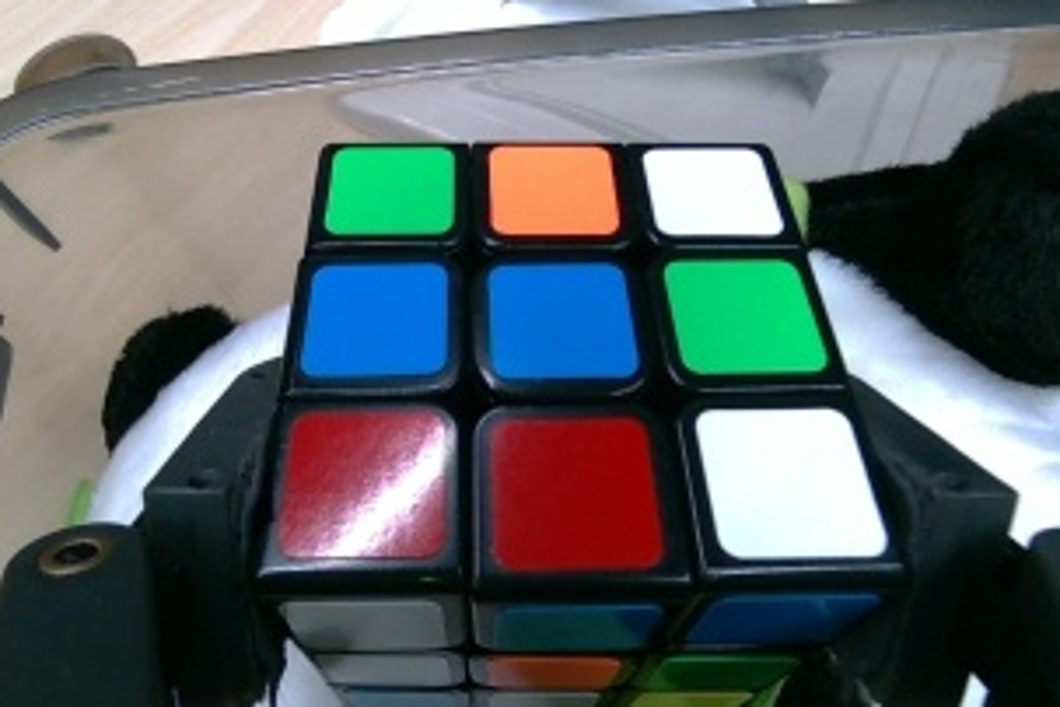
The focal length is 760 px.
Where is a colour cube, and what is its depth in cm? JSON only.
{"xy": [578, 533], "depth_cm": 6.9}
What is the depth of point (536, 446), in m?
0.074
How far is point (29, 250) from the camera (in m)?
0.138
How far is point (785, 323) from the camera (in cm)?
8.3
